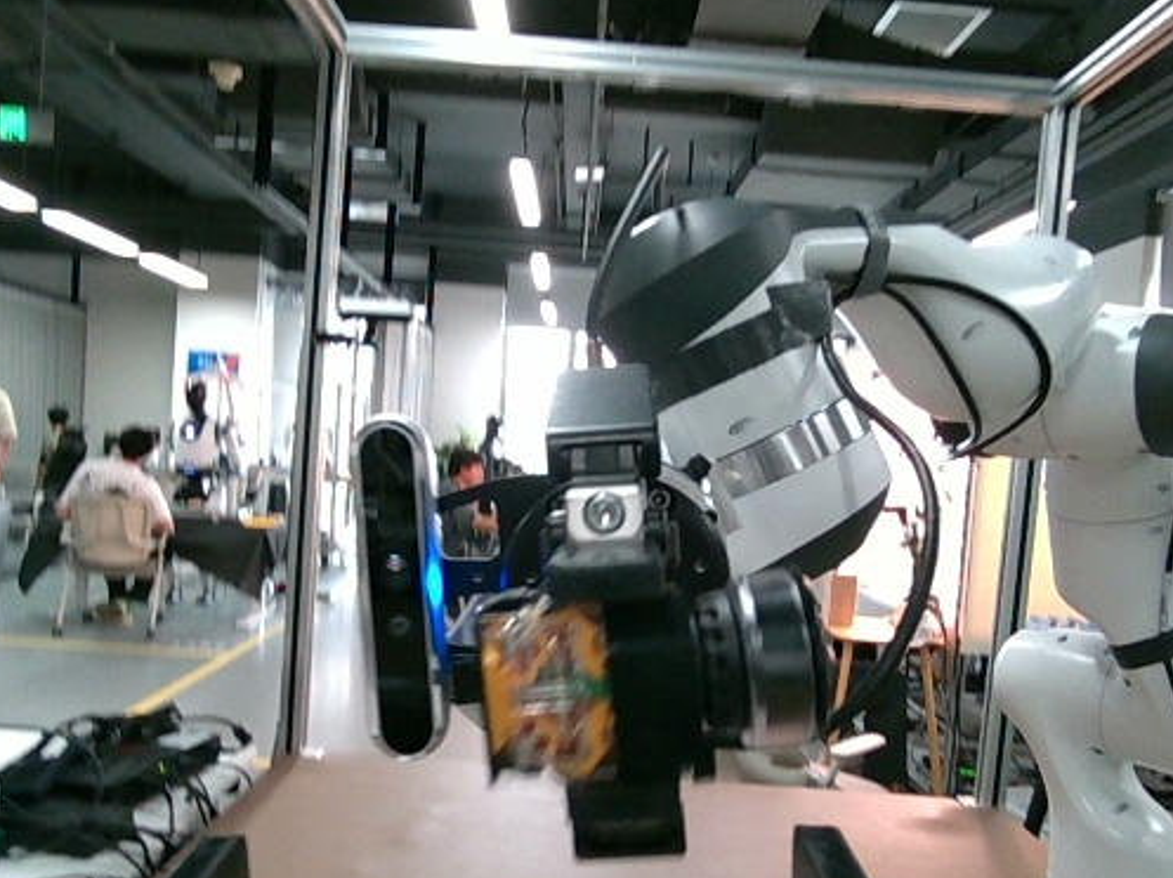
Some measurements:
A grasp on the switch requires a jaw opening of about 3.2 centimetres.
